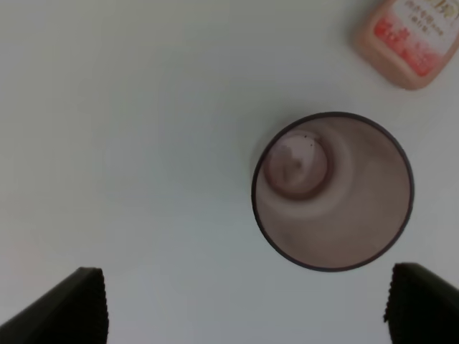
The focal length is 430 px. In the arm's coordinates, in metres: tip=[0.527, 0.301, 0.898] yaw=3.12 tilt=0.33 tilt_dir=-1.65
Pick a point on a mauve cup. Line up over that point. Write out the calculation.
Mauve cup: at (331, 189)
Where the gripper would land: (233, 201)
Offset right in the picture ≈ 0.062 m
Offset up in the picture ≈ 0.008 m
Picture right, in the arm's axes = (cos(yaw), sin(yaw)) = (cos(3.12), sin(3.12)) = (-1.000, 0.022)
Picture up, in the arm's axes = (-sin(yaw), cos(yaw)) = (-0.022, -1.000)
Move = offset right × picture right + offset up × picture up = 0.062 × (-1.000, 0.022) + 0.008 × (-0.022, -1.000) = (-0.062, -0.007) m
Target = tip + move = (0.527, 0.301) + (-0.062, -0.007) = (0.465, 0.294) m
Length of the move = √((-0.062)² + (-0.007)²) = 0.062 m
Lined up to begin with (within 0.02 m)? 0.062 ≥ 0.02, so no
